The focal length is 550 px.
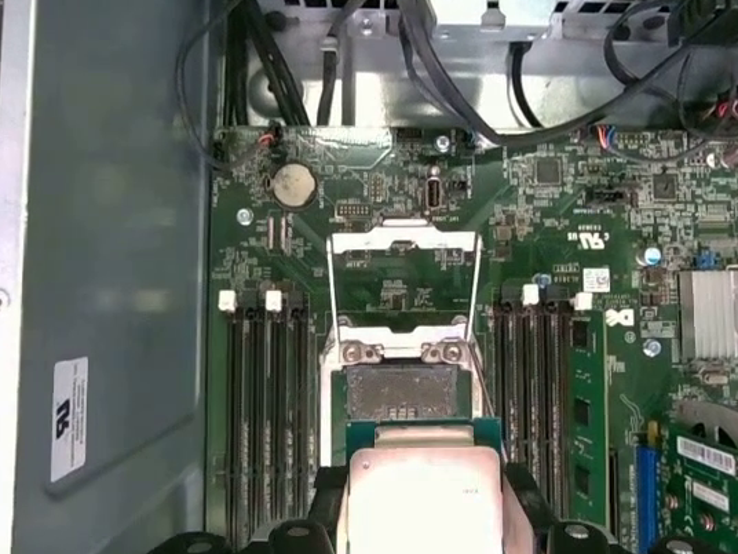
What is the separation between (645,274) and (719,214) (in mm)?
49

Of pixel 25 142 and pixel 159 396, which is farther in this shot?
pixel 159 396

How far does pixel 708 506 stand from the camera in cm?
20.7

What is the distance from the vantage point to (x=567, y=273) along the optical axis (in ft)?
0.850

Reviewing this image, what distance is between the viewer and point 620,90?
27.7 cm

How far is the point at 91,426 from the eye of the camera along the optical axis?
159 millimetres

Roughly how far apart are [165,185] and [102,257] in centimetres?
5.8

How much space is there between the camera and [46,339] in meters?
0.137

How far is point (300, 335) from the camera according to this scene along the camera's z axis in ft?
0.840

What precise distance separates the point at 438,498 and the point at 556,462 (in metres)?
0.125

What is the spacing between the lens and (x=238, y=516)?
0.253 metres

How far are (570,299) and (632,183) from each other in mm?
68

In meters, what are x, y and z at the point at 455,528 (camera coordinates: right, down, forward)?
(0.023, 0.068, 0.148)

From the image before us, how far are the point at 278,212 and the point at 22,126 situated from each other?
152 mm

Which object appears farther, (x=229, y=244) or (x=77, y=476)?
(x=229, y=244)

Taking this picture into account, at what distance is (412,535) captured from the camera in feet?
0.488

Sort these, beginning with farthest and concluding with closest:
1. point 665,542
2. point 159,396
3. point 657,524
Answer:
point 657,524 > point 159,396 > point 665,542

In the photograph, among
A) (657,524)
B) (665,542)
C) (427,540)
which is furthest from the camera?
(657,524)

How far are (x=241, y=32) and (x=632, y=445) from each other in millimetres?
282

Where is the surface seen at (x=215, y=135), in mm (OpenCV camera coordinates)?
(-73, -68, 263)

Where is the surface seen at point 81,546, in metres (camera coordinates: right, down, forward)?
(-0.079, 0.075, 0.155)

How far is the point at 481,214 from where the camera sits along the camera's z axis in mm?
261

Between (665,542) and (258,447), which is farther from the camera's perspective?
(258,447)
